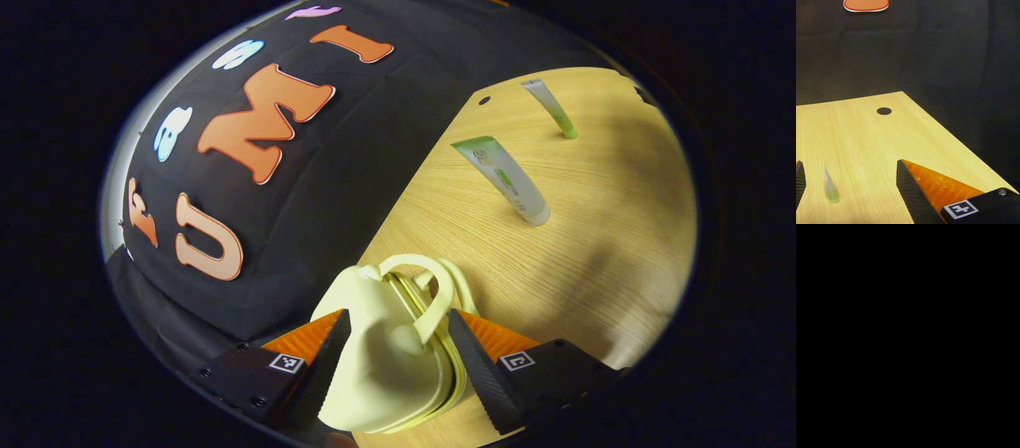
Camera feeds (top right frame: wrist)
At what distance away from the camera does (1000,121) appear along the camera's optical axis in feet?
2.176

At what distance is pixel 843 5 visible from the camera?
0.464 metres

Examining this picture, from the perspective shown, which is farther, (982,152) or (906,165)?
(982,152)

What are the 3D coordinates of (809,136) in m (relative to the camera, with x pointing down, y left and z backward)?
(0.086, 0.266, -0.490)

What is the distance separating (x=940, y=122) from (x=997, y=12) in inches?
22.65

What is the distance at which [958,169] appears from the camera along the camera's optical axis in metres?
0.434

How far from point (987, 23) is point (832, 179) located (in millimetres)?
676

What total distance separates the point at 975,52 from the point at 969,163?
1.400 ft

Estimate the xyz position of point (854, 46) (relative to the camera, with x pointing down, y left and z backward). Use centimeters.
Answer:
(-23.5, 16.3, -56.4)

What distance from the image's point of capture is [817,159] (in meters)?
0.425

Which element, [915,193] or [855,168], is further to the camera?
[855,168]

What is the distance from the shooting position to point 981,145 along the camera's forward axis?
76.6cm

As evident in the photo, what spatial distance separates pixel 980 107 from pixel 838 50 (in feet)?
1.854

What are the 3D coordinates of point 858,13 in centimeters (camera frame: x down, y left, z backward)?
(-33.5, 13.2, -49.9)

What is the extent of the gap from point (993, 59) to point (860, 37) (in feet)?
1.490

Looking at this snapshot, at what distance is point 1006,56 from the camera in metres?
0.555

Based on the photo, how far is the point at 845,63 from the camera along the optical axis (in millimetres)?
589

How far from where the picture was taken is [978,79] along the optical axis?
68.2cm

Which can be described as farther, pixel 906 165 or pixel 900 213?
pixel 900 213

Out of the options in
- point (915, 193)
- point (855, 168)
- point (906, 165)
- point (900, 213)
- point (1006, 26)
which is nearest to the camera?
point (915, 193)

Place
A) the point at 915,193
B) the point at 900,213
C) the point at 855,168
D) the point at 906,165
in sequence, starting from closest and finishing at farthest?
the point at 915,193
the point at 906,165
the point at 900,213
the point at 855,168

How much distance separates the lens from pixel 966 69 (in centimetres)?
69.9

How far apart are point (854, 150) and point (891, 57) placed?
375mm
